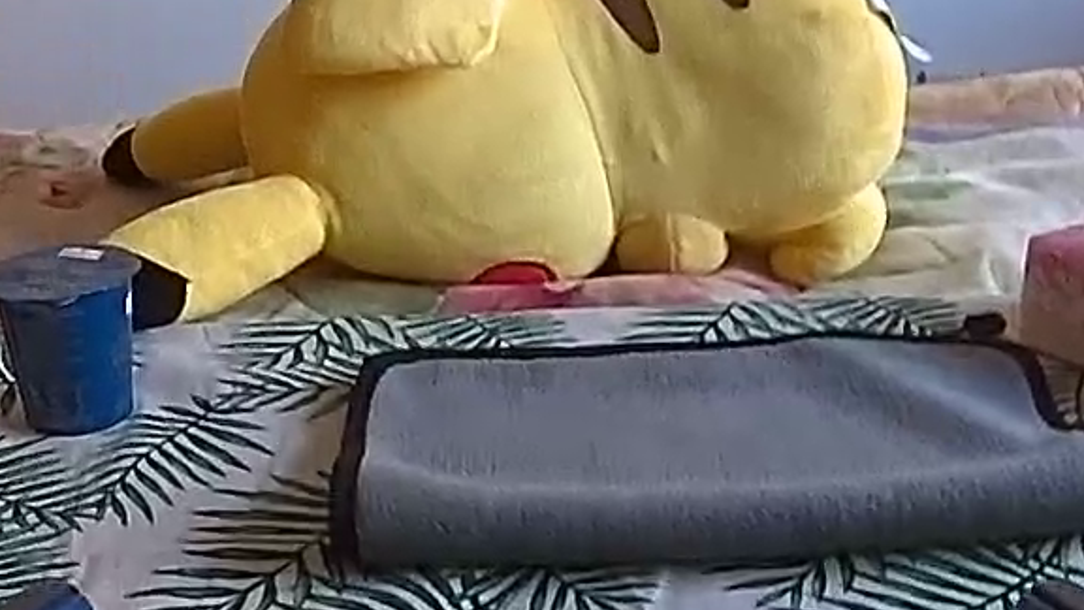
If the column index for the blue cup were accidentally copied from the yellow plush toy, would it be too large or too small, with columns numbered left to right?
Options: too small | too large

too large

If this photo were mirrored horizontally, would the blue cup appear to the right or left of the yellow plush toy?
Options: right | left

right

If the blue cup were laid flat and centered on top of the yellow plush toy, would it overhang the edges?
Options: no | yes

no

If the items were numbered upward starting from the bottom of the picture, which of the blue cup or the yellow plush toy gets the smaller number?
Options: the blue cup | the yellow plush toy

the blue cup

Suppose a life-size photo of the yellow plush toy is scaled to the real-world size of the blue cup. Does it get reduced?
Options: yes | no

yes

